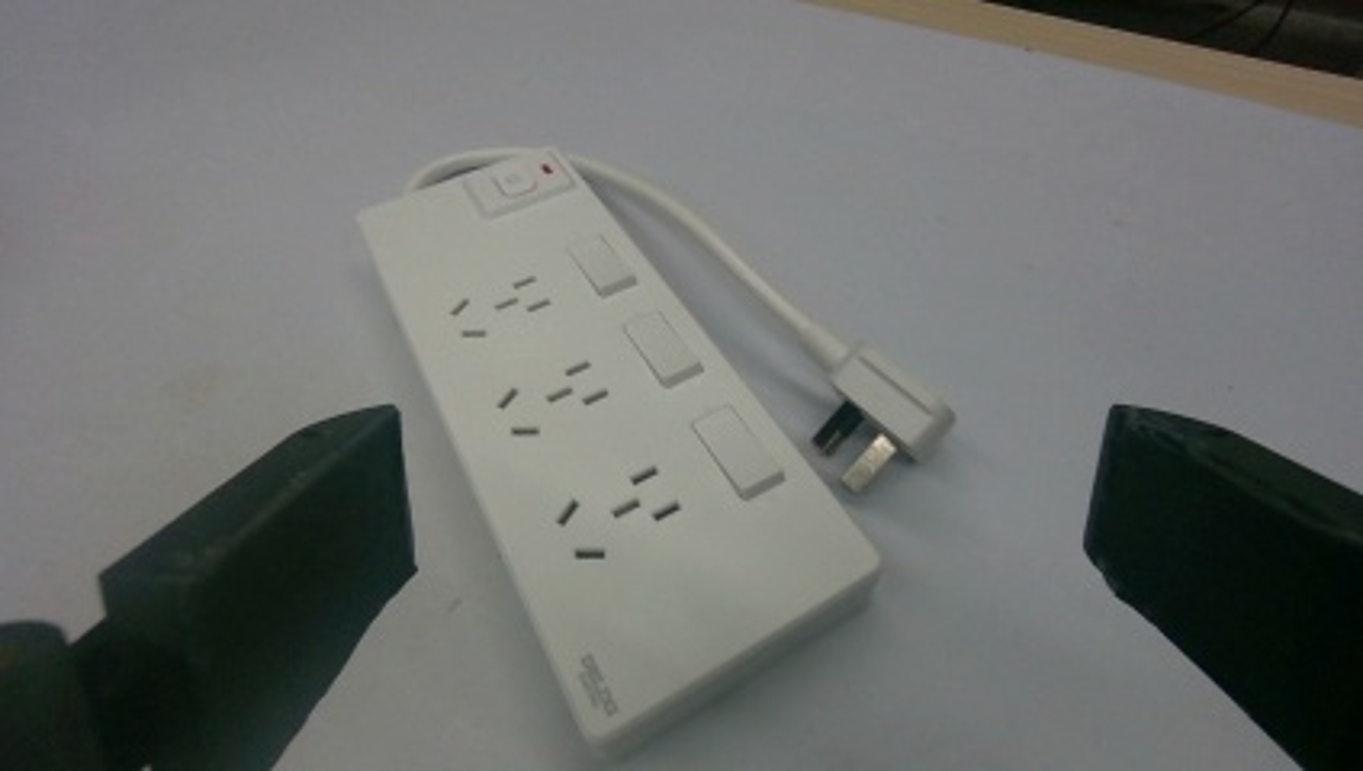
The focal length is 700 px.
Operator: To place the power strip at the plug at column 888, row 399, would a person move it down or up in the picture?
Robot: Up
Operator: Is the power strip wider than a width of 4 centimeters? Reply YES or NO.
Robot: YES
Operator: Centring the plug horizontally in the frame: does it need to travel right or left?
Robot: Left
